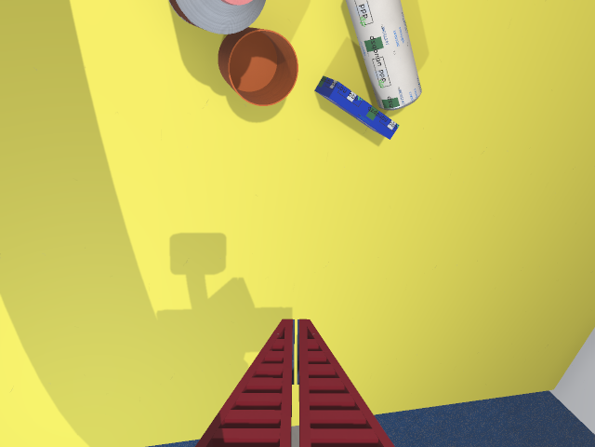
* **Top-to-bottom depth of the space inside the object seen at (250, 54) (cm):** 7.1
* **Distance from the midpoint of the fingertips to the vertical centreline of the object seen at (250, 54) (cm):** 8.0
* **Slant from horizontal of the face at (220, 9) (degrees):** 63
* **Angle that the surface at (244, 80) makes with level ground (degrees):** 0
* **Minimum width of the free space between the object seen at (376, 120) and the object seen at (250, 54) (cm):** 5.1
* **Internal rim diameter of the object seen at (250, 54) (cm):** 6.5
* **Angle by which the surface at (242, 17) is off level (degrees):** 63
